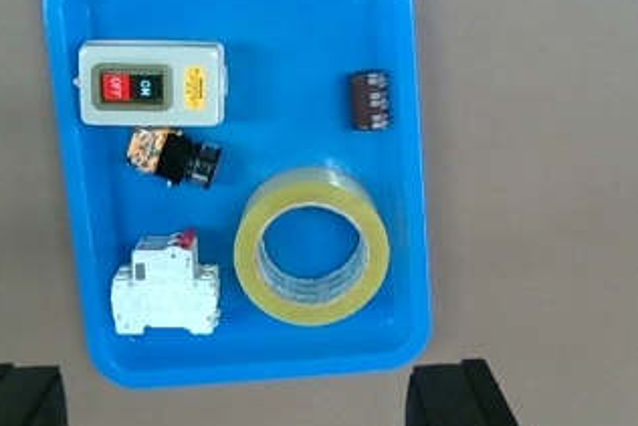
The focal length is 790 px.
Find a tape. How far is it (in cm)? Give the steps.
Pixel: (317, 301)
Opposite edges: (311, 168), (311, 326)
Size in pixels = 326 − 168 = 158 px
Physical size ≈ 11.6 cm
Distance = focal length × physical size / size in pixels = 790 × 11.6 / 158 = 58.0 cm
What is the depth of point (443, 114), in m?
0.601
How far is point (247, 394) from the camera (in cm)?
64.0
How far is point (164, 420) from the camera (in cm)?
64.4
